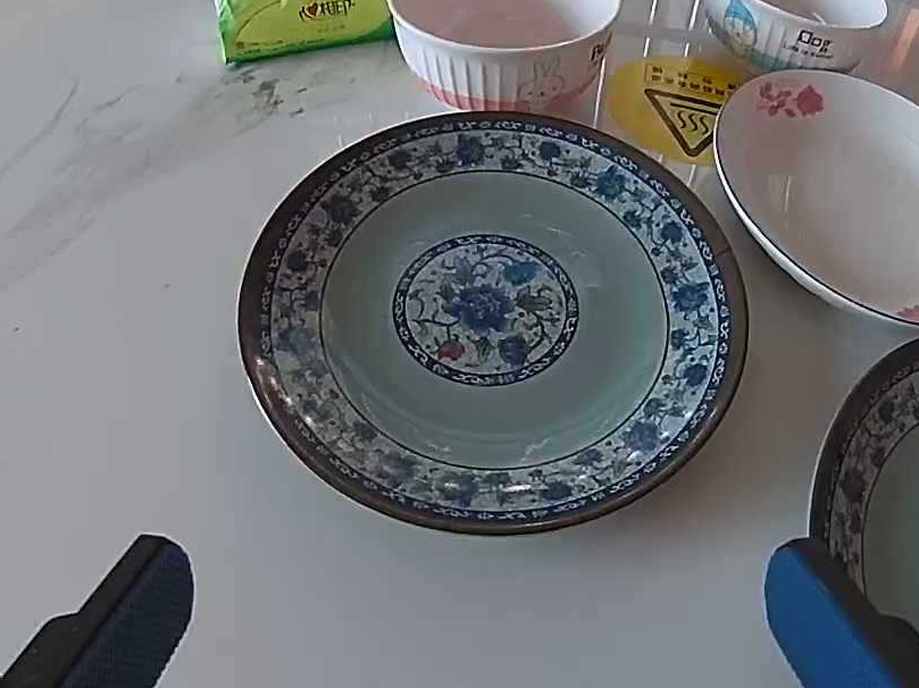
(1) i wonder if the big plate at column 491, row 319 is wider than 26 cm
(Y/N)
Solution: N
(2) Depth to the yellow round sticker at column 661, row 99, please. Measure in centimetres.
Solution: 36.0 cm
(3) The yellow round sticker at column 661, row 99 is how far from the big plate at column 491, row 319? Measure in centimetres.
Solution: 17.8 cm
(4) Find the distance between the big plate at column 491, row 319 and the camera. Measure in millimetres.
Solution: 275 mm
